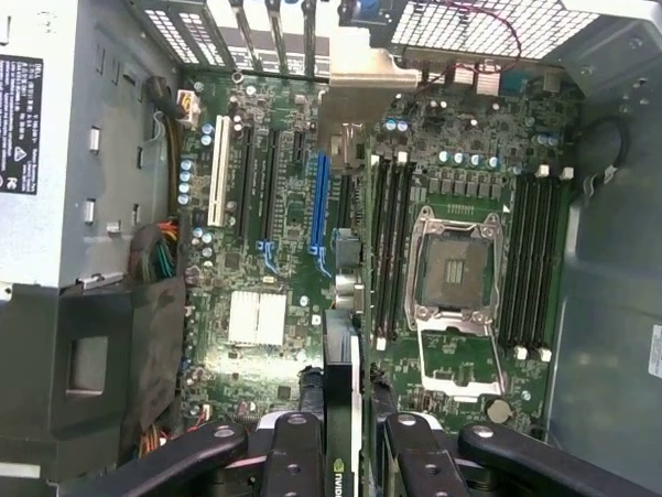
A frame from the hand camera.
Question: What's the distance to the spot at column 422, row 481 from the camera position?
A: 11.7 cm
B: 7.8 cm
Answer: B

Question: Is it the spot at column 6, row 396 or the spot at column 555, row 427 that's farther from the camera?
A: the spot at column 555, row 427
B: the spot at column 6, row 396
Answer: A

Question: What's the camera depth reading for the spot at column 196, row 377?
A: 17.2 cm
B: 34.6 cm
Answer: B

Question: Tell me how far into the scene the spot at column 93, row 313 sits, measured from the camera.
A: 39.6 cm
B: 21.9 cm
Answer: B

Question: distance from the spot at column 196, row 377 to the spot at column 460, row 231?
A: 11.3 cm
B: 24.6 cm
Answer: B

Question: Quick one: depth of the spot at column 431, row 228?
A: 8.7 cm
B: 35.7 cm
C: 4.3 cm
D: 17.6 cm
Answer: B

